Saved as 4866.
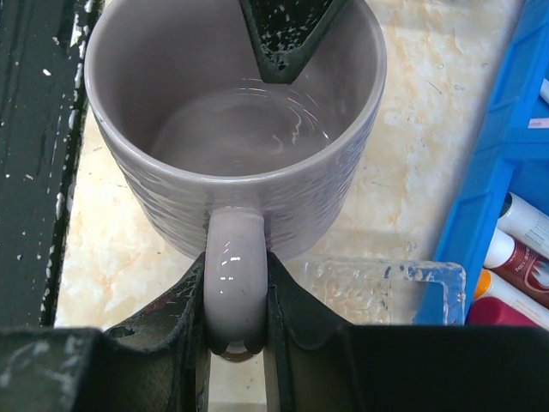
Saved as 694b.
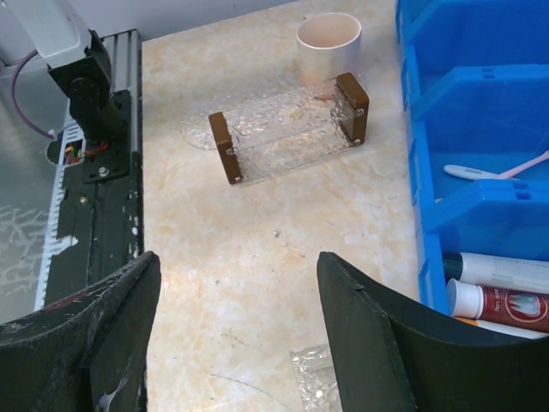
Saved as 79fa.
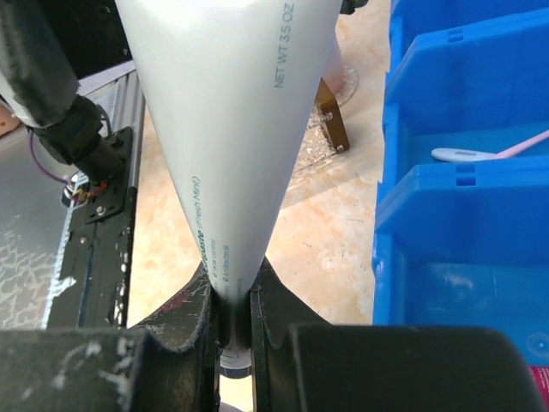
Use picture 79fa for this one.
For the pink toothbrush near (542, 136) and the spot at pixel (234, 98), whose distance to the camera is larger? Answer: The more distant is the pink toothbrush near (542, 136).
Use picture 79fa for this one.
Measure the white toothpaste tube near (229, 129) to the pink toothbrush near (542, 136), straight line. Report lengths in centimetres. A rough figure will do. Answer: About 39 cm apart.
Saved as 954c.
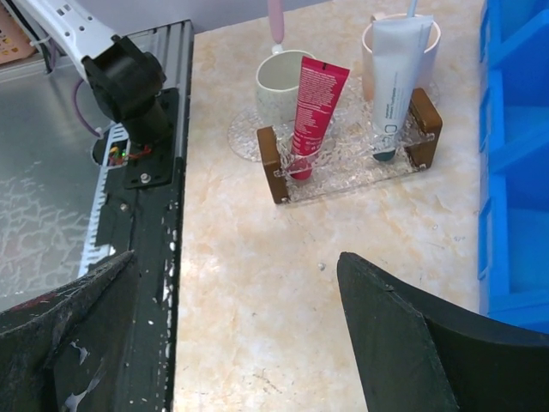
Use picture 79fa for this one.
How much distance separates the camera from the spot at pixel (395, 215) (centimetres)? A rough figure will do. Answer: It's 29 cm away.
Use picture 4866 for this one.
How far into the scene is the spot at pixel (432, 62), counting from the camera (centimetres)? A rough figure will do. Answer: 34 cm from the camera.
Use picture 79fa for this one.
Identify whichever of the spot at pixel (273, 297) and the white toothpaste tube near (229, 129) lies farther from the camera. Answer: I think the spot at pixel (273, 297).
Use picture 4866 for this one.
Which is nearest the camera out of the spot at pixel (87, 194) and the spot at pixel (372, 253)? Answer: The spot at pixel (87, 194) is closer.
